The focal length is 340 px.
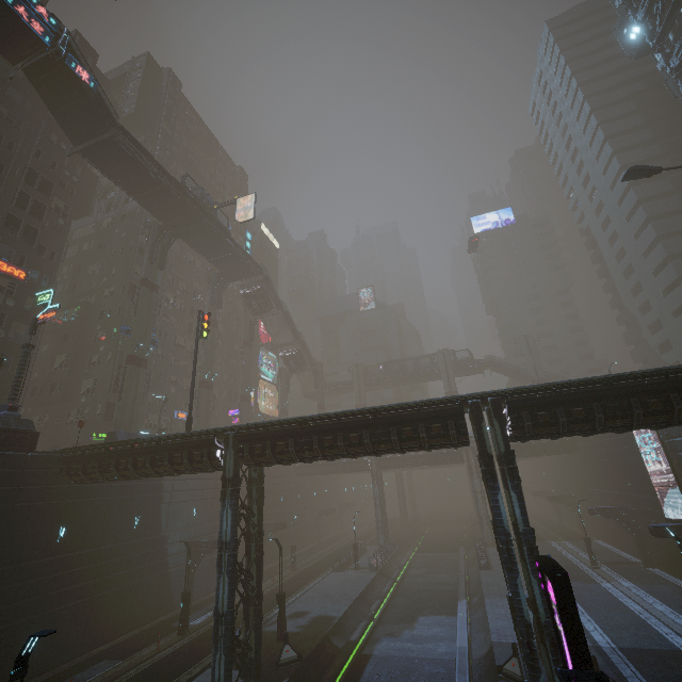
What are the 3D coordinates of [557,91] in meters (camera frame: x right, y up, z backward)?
(38.87, 44.79, -61.12)

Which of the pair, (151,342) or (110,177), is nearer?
(110,177)

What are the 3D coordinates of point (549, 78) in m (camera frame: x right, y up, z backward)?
(38.62, 48.70, -63.22)

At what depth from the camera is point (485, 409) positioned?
18234 mm

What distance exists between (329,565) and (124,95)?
7324cm

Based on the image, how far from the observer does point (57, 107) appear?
1137 inches

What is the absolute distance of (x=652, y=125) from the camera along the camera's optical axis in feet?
162

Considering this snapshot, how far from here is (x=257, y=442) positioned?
18.7 meters

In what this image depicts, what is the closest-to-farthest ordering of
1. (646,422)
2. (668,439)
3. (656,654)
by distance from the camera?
(646,422)
(656,654)
(668,439)

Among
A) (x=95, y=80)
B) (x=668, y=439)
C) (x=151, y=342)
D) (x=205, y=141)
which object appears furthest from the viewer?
(x=205, y=141)

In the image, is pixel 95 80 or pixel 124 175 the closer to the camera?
pixel 95 80

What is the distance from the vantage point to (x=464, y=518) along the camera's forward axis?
71125 millimetres

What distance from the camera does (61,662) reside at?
2056 cm

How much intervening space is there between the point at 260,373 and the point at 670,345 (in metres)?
64.4

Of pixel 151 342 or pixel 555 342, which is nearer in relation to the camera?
pixel 151 342

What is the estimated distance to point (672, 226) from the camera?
42688mm

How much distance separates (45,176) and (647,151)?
7391 centimetres

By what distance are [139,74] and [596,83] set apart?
71.6 metres

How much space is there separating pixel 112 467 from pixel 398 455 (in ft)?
121

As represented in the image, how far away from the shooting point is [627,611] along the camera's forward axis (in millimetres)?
21828

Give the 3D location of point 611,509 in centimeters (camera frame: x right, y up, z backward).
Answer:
(2534, -1584, -3198)

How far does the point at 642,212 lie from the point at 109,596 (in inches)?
2712

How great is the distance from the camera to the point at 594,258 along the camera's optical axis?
59.5 metres
